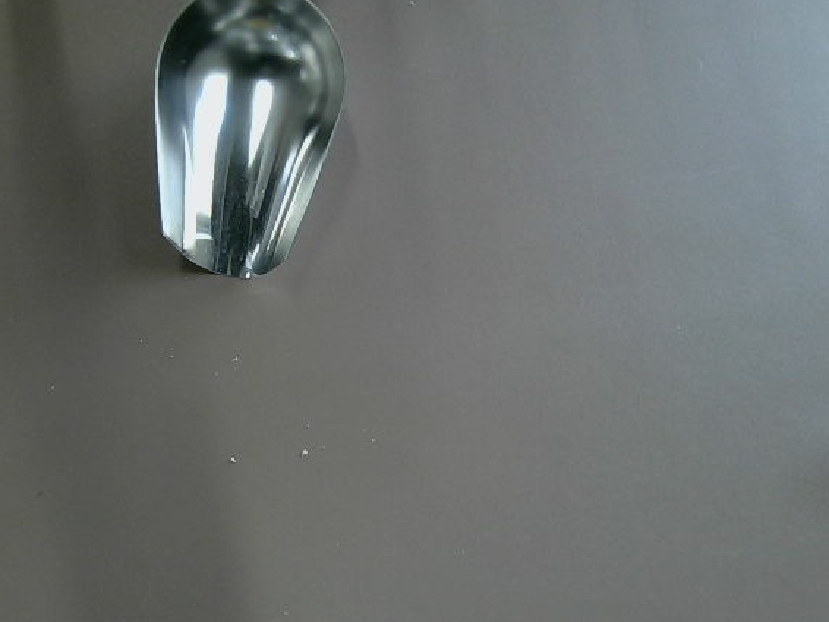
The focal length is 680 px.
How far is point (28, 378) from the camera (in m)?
0.371
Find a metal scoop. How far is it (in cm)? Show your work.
Position in the image: (246, 130)
Opposite edges: (155, 131), (334, 131)
Size in pixels = 334 - 155 = 179 px
Actual size ≈ 9.2 cm
Distance = focal length * actual size / size in pixels = 680 * 9.2 / 179 = 34.9 cm
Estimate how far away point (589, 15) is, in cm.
39.1
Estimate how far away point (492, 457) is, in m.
0.376
